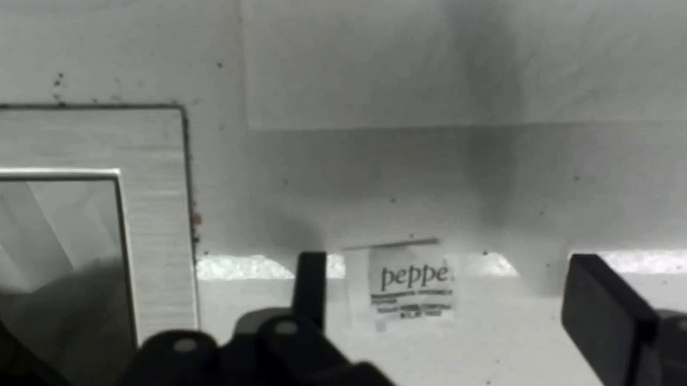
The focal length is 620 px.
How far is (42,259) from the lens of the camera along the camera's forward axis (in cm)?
34.9

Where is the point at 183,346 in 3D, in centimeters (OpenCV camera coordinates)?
(-2.9, 2.8, 11.0)

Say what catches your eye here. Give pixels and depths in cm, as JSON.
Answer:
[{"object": "small white packet", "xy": [413, 286], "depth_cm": 17.3}, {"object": "pale sheet", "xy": [360, 40], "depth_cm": 15.1}]

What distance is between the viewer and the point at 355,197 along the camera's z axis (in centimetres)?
16.4

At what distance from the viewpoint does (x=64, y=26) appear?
14.7 cm

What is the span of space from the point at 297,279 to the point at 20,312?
10.97 inches

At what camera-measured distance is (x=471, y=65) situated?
0.507 feet

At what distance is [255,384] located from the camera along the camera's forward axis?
0.370 ft

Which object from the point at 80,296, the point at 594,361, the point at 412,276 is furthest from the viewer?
the point at 80,296

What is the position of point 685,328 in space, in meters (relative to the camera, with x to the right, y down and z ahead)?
(0.067, 0.026, 0.121)

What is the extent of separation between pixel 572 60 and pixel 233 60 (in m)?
0.083

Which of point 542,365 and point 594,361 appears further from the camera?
point 542,365

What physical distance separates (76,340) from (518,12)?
1.068 ft

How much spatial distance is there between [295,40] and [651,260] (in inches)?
4.52

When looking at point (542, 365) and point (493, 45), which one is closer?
point (493, 45)

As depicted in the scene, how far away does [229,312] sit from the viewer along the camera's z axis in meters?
0.173

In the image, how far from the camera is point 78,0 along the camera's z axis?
14.5 centimetres

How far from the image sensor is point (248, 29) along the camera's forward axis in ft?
0.489
